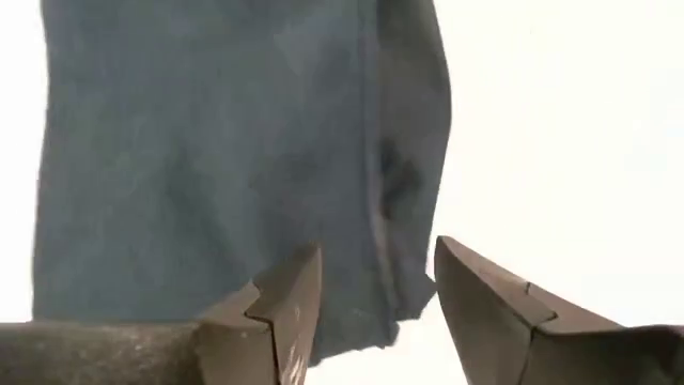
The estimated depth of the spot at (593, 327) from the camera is 2 inches.
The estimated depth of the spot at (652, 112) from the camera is 9 inches.
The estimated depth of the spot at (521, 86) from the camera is 9 inches.
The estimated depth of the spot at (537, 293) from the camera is 3 inches.
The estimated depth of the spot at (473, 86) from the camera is 9 inches.
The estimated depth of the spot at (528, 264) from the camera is 8 inches.
